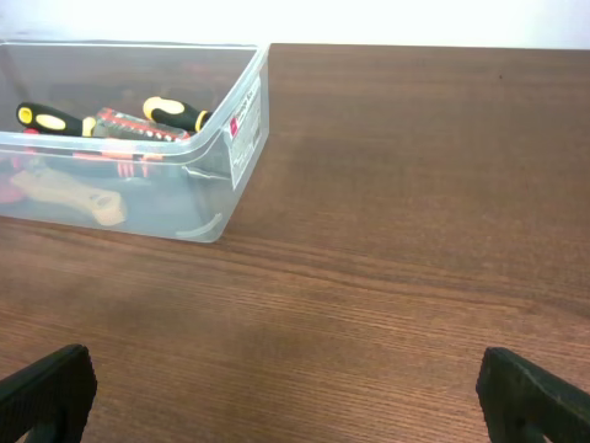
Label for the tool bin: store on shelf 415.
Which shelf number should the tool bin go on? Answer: The tool bin should go on shelf 415.
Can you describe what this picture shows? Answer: A clear plastic bin holding several hand tools sits on a brown wooden table, with two black gripper fingers at the lower corners.
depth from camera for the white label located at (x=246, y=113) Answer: 30.7 cm.
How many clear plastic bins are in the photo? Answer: There is one clear plastic bin.
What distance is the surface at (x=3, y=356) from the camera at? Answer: Around 25.0 cm.
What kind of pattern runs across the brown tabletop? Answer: It has a streaky wood grain pattern.
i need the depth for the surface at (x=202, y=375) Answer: Estimated at 23.6 cm.
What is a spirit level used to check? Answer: A spirit level is used to check whether a surface is perfectly horizontal or vertical.
